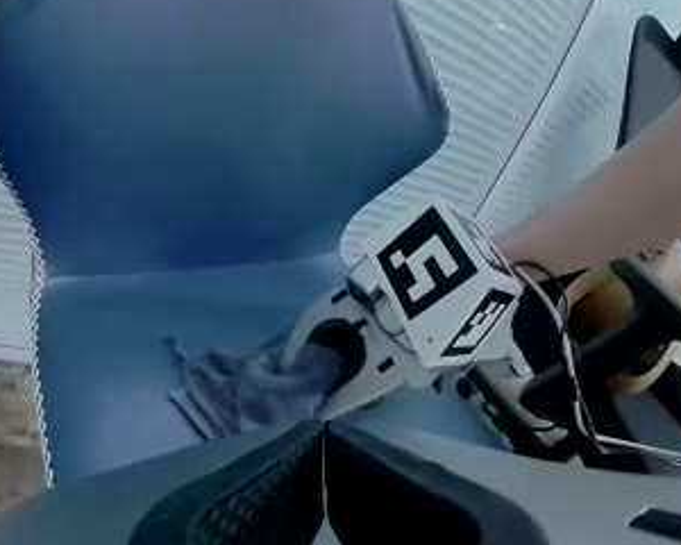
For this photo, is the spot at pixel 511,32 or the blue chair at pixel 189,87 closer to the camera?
That would be the blue chair at pixel 189,87.
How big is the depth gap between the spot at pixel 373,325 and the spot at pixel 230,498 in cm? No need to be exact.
Roughly 17 cm.
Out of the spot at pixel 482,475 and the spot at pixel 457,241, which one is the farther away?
The spot at pixel 457,241 sits farther back.
